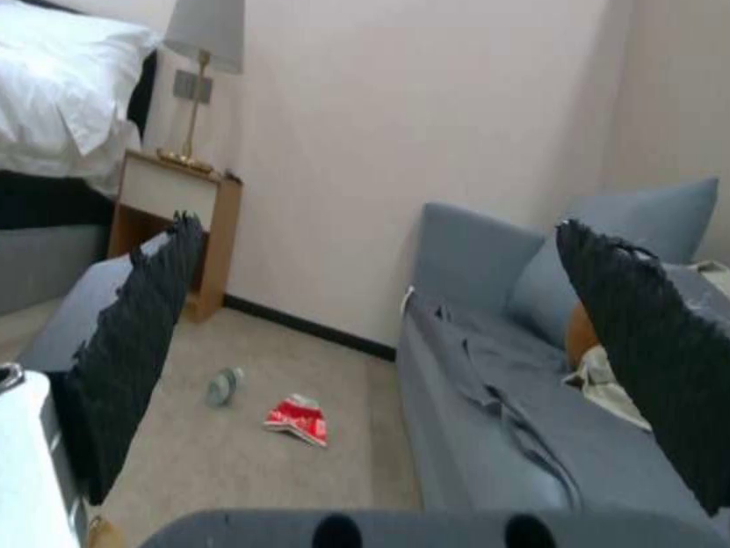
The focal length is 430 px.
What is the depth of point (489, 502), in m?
0.559
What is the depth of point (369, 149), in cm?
199.8
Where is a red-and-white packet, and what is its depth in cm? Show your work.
Pixel: (299, 417)
Edge pixels: (273, 409), (326, 426)
Size in the image = sqrt((326 - 273)**2 + (426 - 409)**2) = 56 px
Real size ~ 14.8 cm
Distance = focal length * real size / size in the image = 430 * 14.8 / 56 = 113.6 cm
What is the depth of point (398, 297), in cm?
199.6
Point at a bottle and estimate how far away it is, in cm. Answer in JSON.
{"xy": [223, 386], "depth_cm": 116.3}
